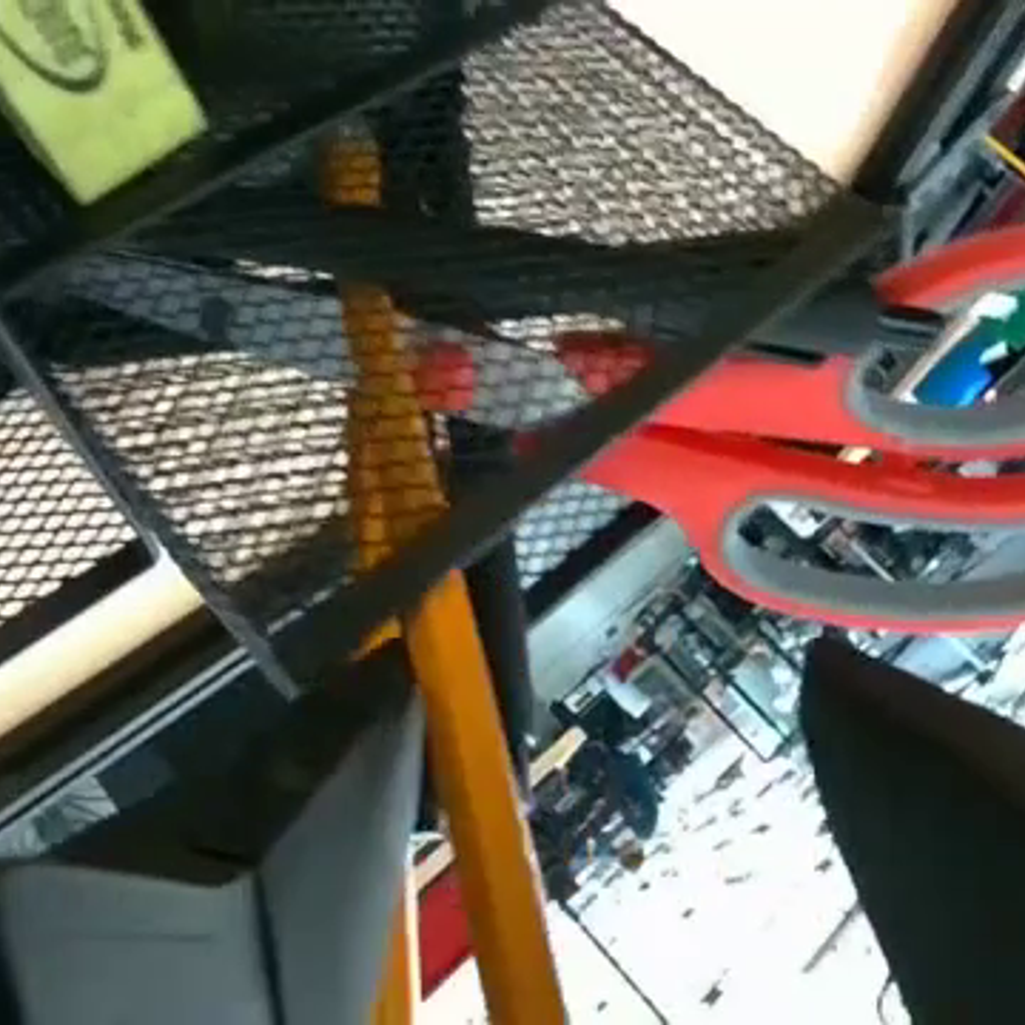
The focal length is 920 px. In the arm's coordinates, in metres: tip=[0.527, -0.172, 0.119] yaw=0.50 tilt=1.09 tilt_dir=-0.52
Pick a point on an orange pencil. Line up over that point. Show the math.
Orange pencil: at (419, 616)
Going straight down, the gripper lands at: (396, 459)
Offset right in the picture ≈ -0.013 m (measured parallel to the ground, though from here the point appears right of the landing spot)
Offset up in the picture ≈ 0.006 m (measured parallel to the ground, though from here the point appears below the landing spot)
Picture right, in the arm's axes = (cos(yaw), sin(yaw)) = (cos(0.50), sin(0.50)) = (0.878, 0.479)
Picture up, in the arm's axes = (-sin(yaw), cos(yaw)) = (-0.479, 0.878)
Move = offset right · picture right + offset up · picture up = -0.013 · (0.878, 0.479) + 0.006 · (-0.479, 0.878) = (-0.014, -0.001) m
Target = tip + move = (0.527, -0.172) + (-0.014, -0.001) = (0.513, -0.173) m
Distance to move = √((-0.014)² + (-0.001)²) = 0.014 m
Lined up already (within 0.02 m)? 0.014 < 0.02, so yes
